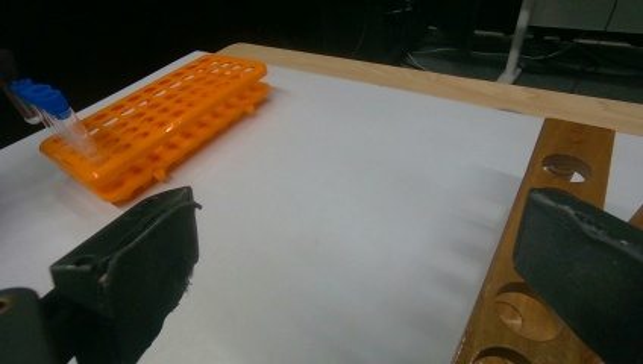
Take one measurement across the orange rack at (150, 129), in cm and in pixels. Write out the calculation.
Actual size ≈ 23.6 cm
Opposite edges: (73, 176), (266, 74)
Apparent size = √((266 - 73)² + (176 - 74)²) = 218 px
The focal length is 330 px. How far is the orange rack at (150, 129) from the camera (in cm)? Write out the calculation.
Depth = focal length × actual size / apparent size = 330 × 23.6 / 218 = 35.7 cm
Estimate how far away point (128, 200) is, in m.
0.33
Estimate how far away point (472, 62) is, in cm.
171.6
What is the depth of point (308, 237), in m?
0.27
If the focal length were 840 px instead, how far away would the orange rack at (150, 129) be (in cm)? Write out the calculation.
Depth = focal length × actual size / apparent size = 840 × 23.6 / 218 = 90.9 cm
